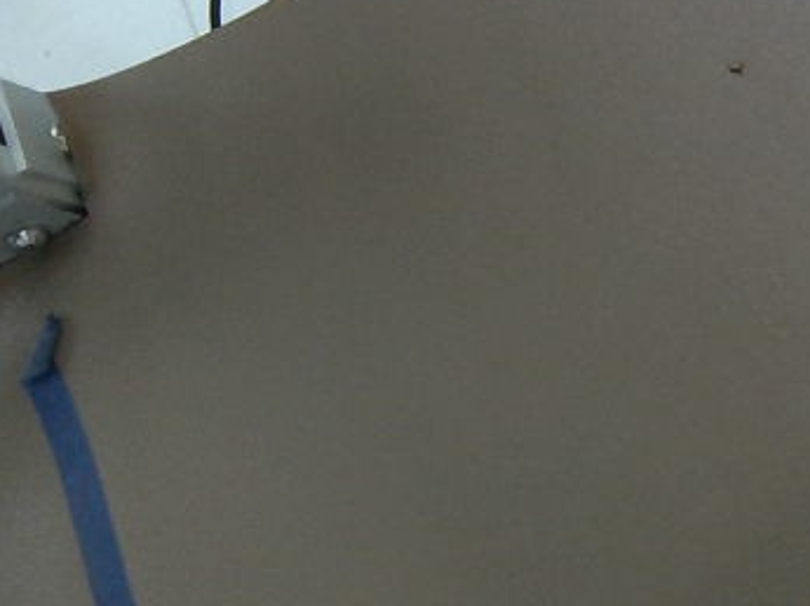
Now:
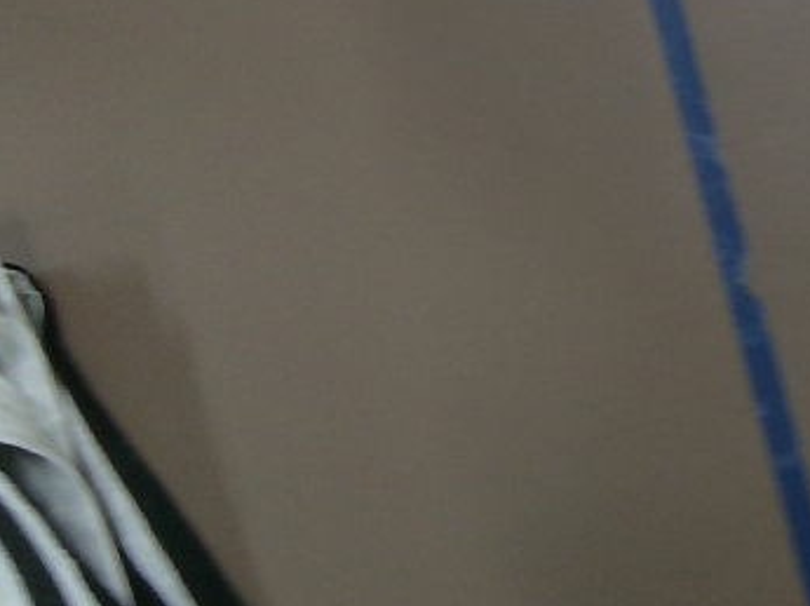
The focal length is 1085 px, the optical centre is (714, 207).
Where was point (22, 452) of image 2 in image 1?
out of view
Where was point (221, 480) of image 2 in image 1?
out of view
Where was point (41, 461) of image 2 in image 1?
out of view
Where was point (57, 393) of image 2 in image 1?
out of view
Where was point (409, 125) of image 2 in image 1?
out of view
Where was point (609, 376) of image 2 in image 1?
out of view
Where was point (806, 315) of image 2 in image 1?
out of view
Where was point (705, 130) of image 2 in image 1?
out of view
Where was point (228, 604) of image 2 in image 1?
out of view
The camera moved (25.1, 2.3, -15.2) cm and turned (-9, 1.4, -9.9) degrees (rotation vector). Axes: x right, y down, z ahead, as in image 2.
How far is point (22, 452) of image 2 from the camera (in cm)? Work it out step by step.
Same point in image 1: out of view, so can't triangulate
Estimated depth ≈ 36.8 cm
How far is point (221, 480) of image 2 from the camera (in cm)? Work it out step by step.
Same point in image 1: out of view, so can't triangulate
Estimated depth ≈ 35.8 cm
